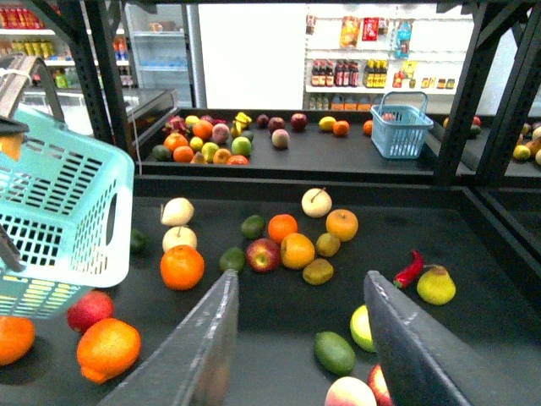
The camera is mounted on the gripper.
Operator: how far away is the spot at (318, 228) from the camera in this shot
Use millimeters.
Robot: 939
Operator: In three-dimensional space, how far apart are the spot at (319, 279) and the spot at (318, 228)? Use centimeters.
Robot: 22.0
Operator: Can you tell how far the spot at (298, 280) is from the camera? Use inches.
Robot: 30.4
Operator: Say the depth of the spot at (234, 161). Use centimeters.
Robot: 119.3
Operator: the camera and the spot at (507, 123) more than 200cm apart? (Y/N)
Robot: N
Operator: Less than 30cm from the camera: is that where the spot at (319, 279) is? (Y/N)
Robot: N
